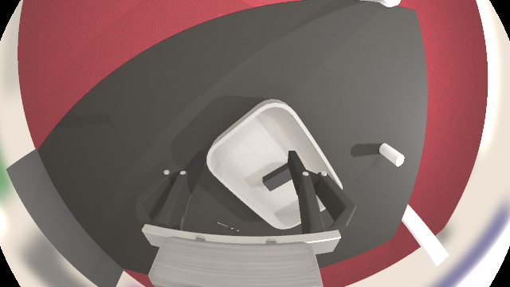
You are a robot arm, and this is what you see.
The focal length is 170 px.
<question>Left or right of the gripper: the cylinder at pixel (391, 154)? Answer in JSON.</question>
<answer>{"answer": "right"}</answer>
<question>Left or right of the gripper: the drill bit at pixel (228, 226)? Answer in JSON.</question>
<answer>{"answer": "left"}</answer>
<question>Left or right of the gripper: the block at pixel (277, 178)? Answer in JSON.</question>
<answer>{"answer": "right"}</answer>
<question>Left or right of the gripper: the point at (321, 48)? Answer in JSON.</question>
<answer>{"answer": "right"}</answer>
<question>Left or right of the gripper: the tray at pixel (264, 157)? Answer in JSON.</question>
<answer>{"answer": "right"}</answer>
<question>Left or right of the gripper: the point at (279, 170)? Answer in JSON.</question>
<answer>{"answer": "right"}</answer>
